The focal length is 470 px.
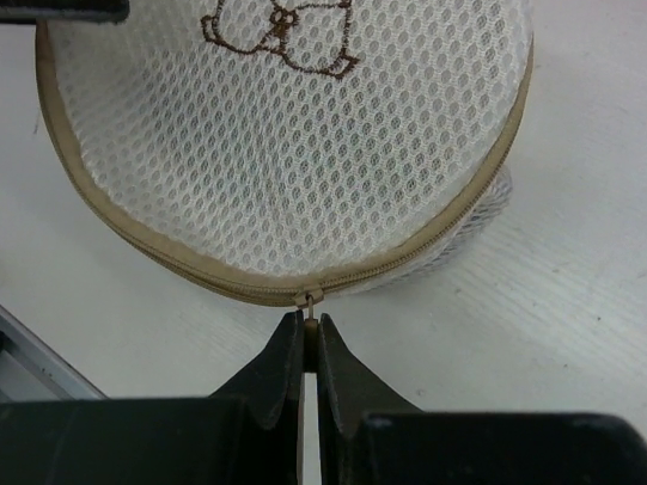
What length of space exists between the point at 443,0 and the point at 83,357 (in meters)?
0.291

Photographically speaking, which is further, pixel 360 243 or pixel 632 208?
pixel 632 208

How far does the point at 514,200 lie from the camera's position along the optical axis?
0.264 metres

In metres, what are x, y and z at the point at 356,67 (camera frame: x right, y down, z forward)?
(0.010, -0.054, 0.146)

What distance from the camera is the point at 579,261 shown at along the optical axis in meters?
0.252

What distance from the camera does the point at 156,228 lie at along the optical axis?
0.149 metres

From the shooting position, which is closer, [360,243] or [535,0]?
[360,243]

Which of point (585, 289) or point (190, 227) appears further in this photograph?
point (585, 289)

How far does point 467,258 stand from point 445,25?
0.150 meters

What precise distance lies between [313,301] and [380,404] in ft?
0.356

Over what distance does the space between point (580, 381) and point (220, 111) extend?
22.1cm

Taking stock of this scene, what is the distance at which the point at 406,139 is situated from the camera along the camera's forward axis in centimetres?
14.4

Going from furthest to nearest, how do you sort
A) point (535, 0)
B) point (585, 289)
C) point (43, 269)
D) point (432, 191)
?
point (43, 269) > point (535, 0) > point (585, 289) > point (432, 191)

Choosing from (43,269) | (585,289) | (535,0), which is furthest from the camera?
(43,269)

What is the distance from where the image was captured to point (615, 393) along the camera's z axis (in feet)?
0.781

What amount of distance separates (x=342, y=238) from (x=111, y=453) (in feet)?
0.384

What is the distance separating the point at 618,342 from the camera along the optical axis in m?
0.242

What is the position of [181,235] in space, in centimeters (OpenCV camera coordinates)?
(-4.5, -0.2, 14.8)

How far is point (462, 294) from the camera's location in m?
0.261

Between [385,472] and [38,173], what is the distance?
372 mm

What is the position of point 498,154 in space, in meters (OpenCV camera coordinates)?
(0.051, -0.026, 0.139)

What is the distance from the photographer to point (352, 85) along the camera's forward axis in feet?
0.481

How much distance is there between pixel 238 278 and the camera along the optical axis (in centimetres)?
14.4
